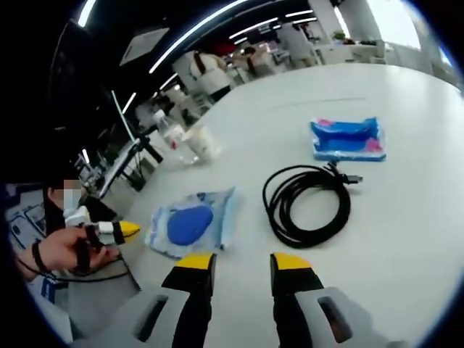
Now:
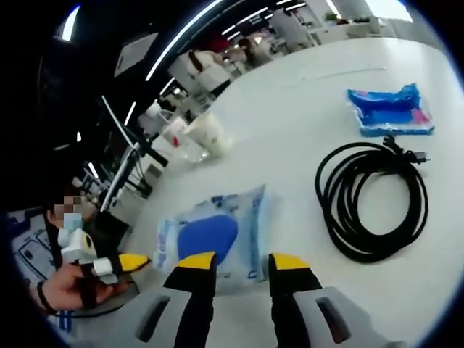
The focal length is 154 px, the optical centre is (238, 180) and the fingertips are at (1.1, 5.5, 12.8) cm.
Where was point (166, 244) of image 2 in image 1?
[157, 226]
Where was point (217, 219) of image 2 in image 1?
[199, 209]
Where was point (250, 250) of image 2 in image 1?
[218, 232]
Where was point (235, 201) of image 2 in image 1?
[213, 197]
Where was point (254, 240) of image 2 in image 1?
[221, 224]
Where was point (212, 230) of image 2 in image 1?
[194, 217]
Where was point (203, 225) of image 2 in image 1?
[188, 212]
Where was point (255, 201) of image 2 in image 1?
[226, 198]
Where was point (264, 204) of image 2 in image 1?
[232, 200]
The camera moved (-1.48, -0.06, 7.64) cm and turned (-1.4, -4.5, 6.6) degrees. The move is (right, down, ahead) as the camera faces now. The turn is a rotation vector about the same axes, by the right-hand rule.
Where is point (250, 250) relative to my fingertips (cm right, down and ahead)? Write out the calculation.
In image 1: (218, 232)
Lens distortion: too large to triangulate
Depth: about 13.6 cm
Right of the camera: about 1.1 cm
Down from the camera: about 6.6 cm
From the fingertips = (right, down, depth) - fingertips = (1.1, 6.6, 13.6) - (1.1, 5.5, 12.8) = (0.0, 1.1, 0.8) cm
Between the fingers? maybe
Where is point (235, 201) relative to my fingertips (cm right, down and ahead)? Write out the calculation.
In image 1: (213, 197)
Lens distortion: small
Without the rotation = (213, 197) rotated by (1.4, 4.5, -6.6) degrees = (227, 195)
Parallax in x = 227 - 235 = -8 px, too small to triangulate
Depth: about 19.1 cm
Right of the camera = (x - centre x) * depth / focal length = (235 - 238) * 19.1 / 154 = -0.4 cm
Down from the camera = (y - centre y) * depth / focal length = (201 - 180) * 19.1 / 154 = 2.6 cm
From the fingertips = (right, down, depth) - fingertips = (-0.4, 2.6, 19.1) - (1.1, 5.5, 12.8) = (-1.5, -2.9, 6.3) cm
Between the fingers? no
